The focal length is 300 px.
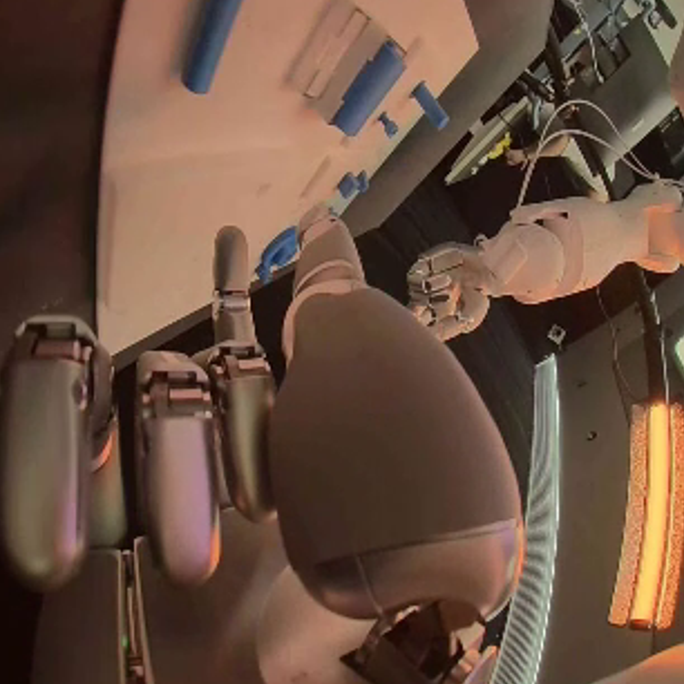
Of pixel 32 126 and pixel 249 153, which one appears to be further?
pixel 249 153

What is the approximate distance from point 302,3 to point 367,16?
4.1 centimetres

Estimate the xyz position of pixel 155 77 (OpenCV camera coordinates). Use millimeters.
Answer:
(-75, -91, 92)

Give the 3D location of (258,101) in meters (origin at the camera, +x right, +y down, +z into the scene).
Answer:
(-0.046, -0.115, 0.152)

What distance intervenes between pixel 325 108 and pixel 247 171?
0.069m

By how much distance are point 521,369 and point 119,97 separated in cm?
313.9

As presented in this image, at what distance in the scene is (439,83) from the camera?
0.309 metres

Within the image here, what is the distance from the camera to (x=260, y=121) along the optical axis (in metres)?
0.169

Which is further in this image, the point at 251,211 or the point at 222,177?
the point at 251,211

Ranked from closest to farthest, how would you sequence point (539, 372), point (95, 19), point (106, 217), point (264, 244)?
point (95, 19)
point (106, 217)
point (264, 244)
point (539, 372)

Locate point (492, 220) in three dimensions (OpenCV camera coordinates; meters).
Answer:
(1.269, -0.776, 2.294)

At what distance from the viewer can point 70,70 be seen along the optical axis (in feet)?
0.200

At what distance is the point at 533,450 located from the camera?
2.627m

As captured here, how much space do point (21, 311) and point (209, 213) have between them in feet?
0.493

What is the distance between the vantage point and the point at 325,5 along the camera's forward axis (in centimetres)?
12.3

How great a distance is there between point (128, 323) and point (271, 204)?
0.174 m

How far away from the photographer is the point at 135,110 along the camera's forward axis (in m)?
0.096

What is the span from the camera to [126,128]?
10.0cm

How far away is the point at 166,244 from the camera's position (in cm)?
20.1

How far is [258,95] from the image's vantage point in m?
0.148

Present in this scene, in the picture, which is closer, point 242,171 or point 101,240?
point 101,240

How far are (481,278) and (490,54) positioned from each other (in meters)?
0.264

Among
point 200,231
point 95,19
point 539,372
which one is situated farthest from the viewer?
point 539,372
